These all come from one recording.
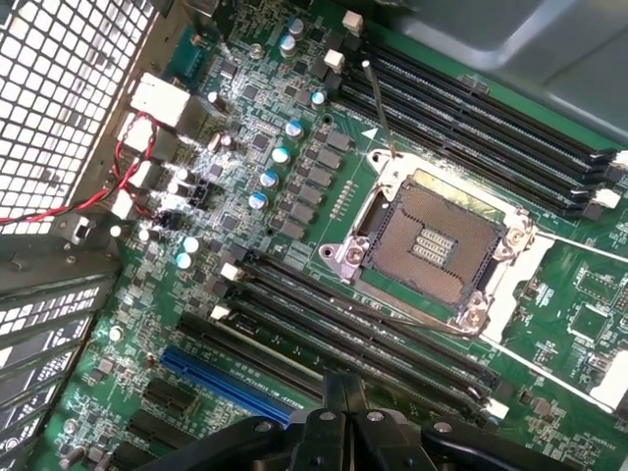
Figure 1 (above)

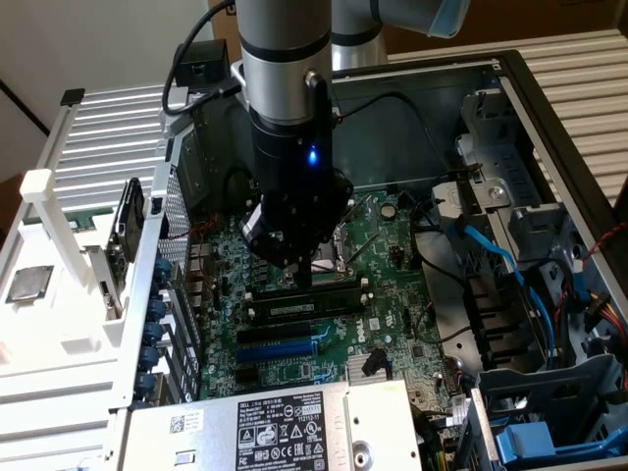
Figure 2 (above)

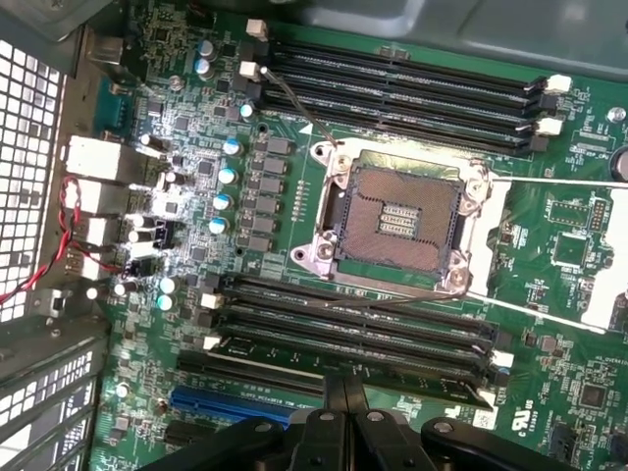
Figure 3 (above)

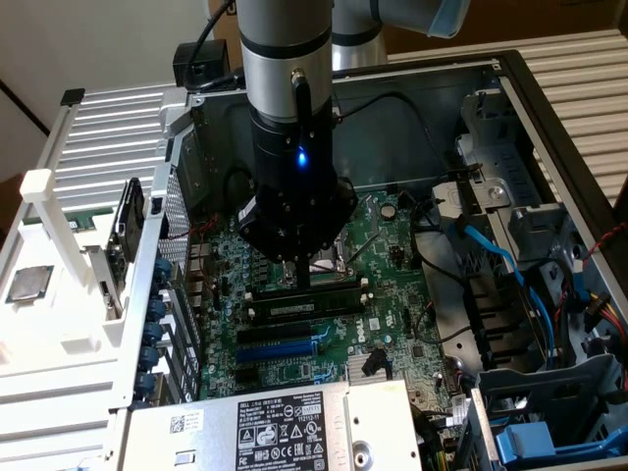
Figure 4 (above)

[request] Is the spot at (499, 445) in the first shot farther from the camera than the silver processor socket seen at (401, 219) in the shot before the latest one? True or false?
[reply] False.
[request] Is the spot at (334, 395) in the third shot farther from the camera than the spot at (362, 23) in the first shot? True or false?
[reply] False.
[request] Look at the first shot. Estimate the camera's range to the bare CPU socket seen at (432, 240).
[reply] 206 millimetres.
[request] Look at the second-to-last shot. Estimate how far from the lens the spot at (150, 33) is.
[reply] 207 millimetres.
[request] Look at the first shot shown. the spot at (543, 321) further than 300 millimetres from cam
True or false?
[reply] False.
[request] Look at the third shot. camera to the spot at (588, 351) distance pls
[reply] 206 millimetres.
